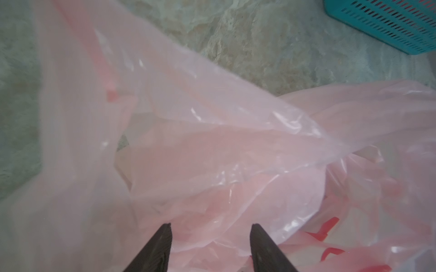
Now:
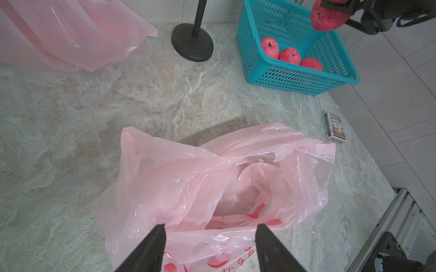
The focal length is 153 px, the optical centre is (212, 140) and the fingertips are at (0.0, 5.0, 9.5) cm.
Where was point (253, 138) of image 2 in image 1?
[381, 105]
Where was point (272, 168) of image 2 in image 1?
[362, 162]
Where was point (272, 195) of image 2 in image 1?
[350, 206]
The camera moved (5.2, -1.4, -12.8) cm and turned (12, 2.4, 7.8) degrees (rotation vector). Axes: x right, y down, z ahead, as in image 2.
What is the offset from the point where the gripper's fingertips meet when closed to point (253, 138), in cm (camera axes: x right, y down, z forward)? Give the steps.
Same point in image 1: (381, 105)
Lens distortion: small
Corrected for the turn = (381, 105) rotated by (-12, -2.4, -7.8) degrees = (358, 118)
Parallax in x = 358 - 253 = 105 px
Pixels from centre = 358 - 212 = 146 px
Depth = (focal length * move right - pixels from centre * move ahead) / parallax = (153 * 5.2 - 146 * (-12.8)) / 105 = (795.6 - (-1868.8)) / 105 = 2664.4 / 105 = 25.4 cm
Right of the camera = (x - centre x) * depth / focal length = (253 - 212) * 25.4 / 153 = 6.8 cm
Down from the camera = (y - centre y) * depth / focal length = (138 - 140) * 25.4 / 153 = -0.3 cm
Offset = (right, down, depth) - fingertips = (6.8, -0.3, 25.4) - (0.0, 5.0, 9.5) = (6.8, -5.3, 15.9) cm
Between the fingers? no
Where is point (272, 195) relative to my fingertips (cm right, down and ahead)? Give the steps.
Same point in image 1: (350, 206)
Lens distortion: small
Corrected for the turn = (350, 206) rotated by (-12, -2.4, -7.8) degrees = (363, 223)
Parallax in x = 363 - 272 = 91 px
Pixels from centre = 363 - 212 = 151 px
Depth = (focal length * move right - pixels from centre * move ahead) / parallax = (153 * 5.2 - 151 * (-12.8)) / 91 = (795.6 - (-1932.8)) / 91 = 2728.4 / 91 = 30.0 cm
Right of the camera: about 11.7 cm
Down from the camera: about 10.1 cm
Offset = (right, down, depth) - fingertips = (11.7, 10.1, 30.0) - (0.0, 5.0, 9.5) = (11.7, 5.1, 20.5) cm
Between the fingers? no
